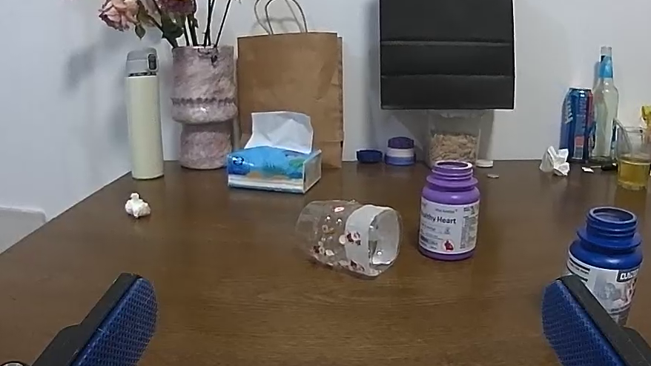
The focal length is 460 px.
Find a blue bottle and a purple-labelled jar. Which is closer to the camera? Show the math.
Blue bottle: pixel (603, 253), depth ≈ 29.6 cm
Purple-labelled jar: pixel (451, 196), depth ≈ 46.0 cm
Comparison: 29.6 < 46.0
Answer: blue bottle
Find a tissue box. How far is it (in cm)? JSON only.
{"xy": [274, 170], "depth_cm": 71.3}
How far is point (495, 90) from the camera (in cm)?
81.5
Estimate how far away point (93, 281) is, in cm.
39.1
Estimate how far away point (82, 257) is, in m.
0.44
